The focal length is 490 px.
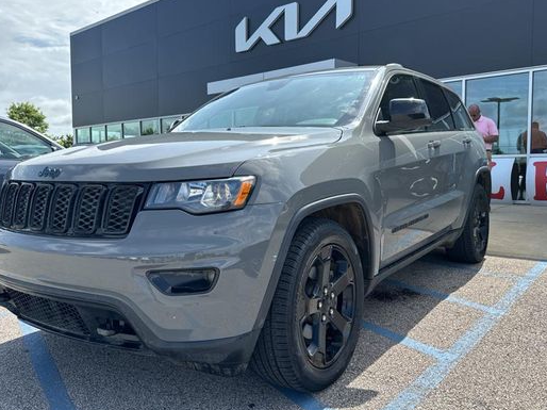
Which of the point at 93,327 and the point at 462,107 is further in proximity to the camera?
the point at 462,107

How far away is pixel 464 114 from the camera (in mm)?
4990

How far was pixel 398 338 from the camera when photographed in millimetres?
3162

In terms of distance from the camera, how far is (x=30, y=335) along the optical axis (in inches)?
130

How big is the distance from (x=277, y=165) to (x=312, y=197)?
25 cm

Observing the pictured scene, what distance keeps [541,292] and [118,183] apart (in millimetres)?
3508

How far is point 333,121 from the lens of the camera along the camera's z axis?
2.92m

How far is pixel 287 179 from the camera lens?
2211mm

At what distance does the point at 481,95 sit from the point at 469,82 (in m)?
0.39

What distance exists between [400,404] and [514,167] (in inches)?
359

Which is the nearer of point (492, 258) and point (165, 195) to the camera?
point (165, 195)

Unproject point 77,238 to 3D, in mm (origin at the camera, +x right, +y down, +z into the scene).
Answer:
(-848, 142, 2138)

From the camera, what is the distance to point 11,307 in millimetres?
2522

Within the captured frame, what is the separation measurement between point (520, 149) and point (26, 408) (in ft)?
33.5

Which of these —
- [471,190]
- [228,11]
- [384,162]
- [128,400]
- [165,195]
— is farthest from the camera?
[228,11]

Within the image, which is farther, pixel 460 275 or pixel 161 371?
pixel 460 275

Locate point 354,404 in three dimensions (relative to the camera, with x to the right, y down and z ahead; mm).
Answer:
(395, 963, 2388)

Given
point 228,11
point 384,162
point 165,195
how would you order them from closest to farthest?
point 165,195, point 384,162, point 228,11

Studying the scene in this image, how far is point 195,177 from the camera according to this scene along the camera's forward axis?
2038 mm

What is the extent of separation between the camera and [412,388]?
99.3 inches

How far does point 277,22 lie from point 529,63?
6911 millimetres

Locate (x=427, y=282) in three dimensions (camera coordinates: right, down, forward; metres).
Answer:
(1.36, 0.69, 4.34)

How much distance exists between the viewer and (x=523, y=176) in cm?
1006
